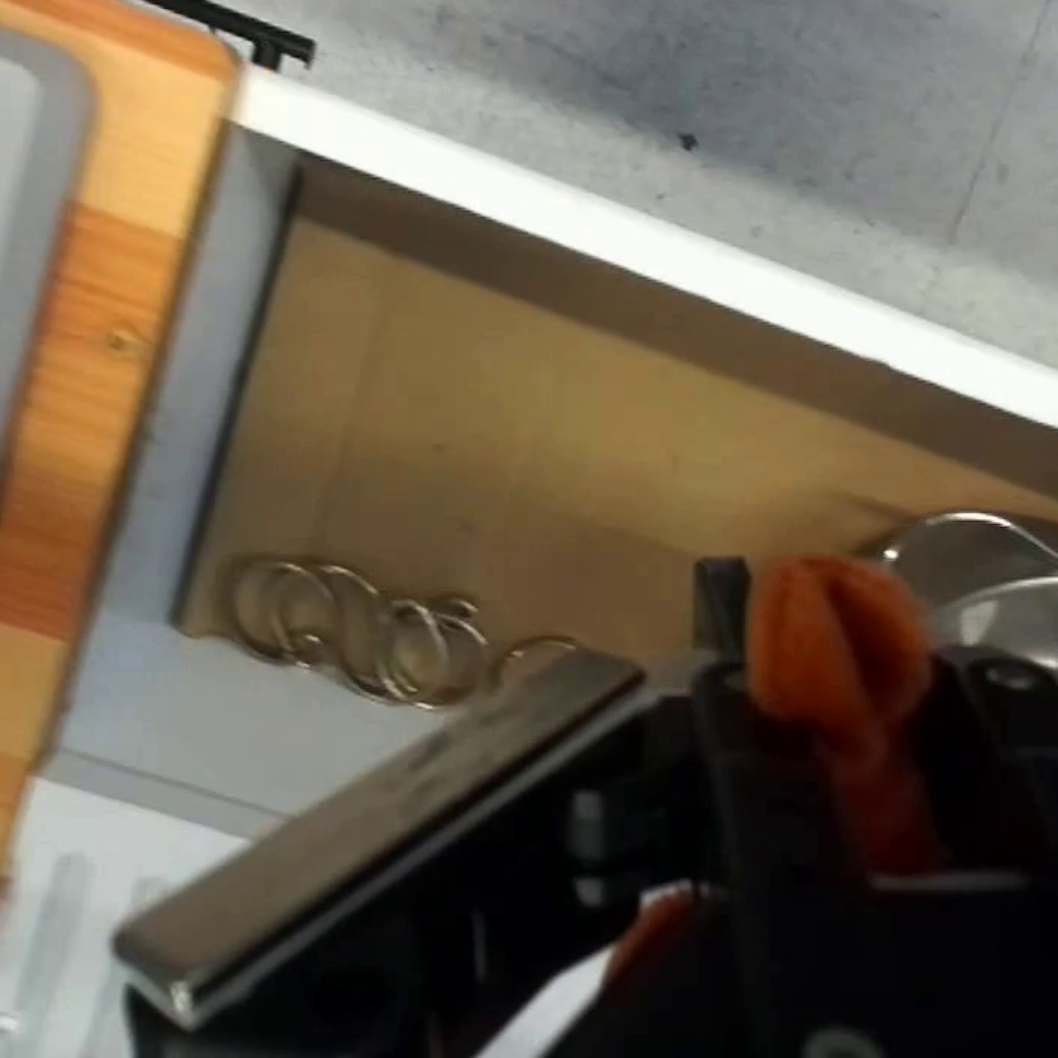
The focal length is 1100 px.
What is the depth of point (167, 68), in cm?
20.1
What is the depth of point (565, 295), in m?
0.30
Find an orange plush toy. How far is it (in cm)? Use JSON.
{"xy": [837, 653], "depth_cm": 12.6}
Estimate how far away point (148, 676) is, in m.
0.29
